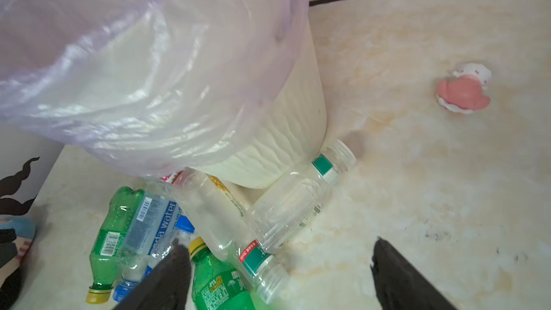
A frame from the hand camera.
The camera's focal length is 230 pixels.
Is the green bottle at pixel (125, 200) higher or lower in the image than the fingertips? higher
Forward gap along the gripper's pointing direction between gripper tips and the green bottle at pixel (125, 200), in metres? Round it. 0.24m
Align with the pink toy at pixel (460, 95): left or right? right
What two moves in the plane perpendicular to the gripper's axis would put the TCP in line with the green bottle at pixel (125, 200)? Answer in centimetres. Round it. 27cm left, 20cm down
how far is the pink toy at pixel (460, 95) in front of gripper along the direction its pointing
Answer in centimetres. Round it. 23cm
